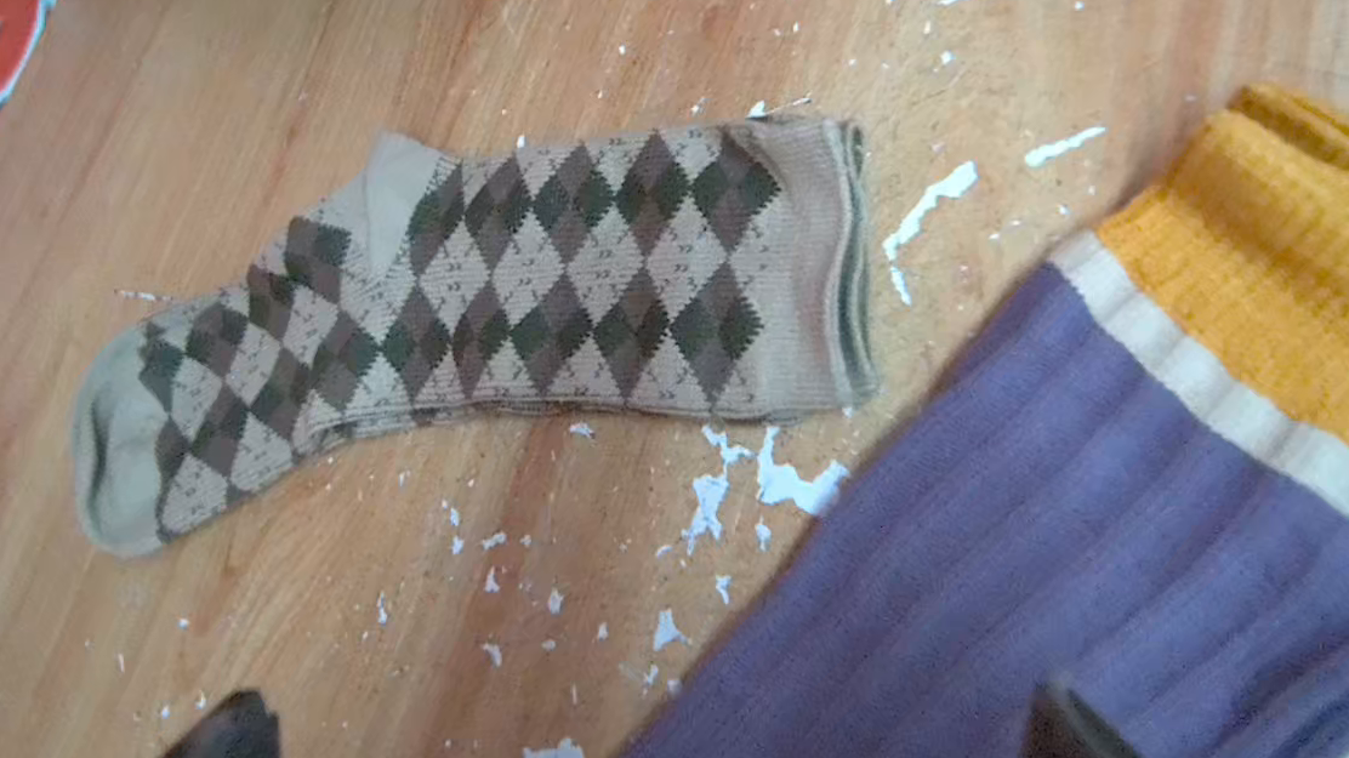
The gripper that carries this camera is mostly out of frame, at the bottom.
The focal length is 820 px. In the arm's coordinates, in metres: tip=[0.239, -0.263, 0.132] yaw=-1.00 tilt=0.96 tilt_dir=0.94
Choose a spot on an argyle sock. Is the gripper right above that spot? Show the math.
Argyle sock: pixel (647, 269)
Going straight down, the gripper lands at: (850, 690)
Offset right in the image ≈ -0.050 m
Offset up in the image ≈ 0.106 m
Image right, in the arm's axes = (cos(yaw), sin(yaw)) = (cos(-1.00), sin(-1.00)) = (0.540, -0.841)
Image up, in the arm's axes = (-sin(yaw), cos(yaw)) = (0.841, 0.540)
Move = offset right × image right + offset up × image up = -0.050 × (0.540, -0.841) + 0.106 × (0.841, 0.540) = (0.062, 0.099) m
Goal = tip + move = (0.239, -0.263) + (0.062, 0.099) = (0.301, -0.164) m
Distance to move = √(0.062² + 0.099²) = 0.117 m
Lined up (within 0.02 m)? 0.117 ≥ 0.02, so no
